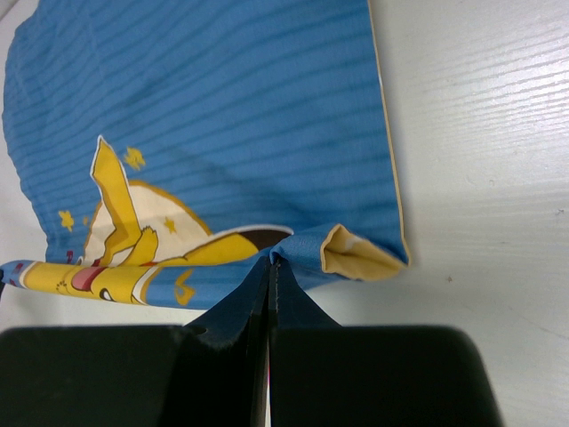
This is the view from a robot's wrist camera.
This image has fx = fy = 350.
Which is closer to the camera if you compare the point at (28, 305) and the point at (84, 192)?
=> The closer one is the point at (84, 192).
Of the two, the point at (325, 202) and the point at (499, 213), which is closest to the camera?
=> The closer one is the point at (499, 213).
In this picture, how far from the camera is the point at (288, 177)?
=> Somewhere near 205 mm.
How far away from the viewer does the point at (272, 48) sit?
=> Estimated at 198 mm.
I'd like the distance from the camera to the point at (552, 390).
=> It's 155 mm away.
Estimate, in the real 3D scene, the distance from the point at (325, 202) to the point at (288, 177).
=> roughly 28 mm
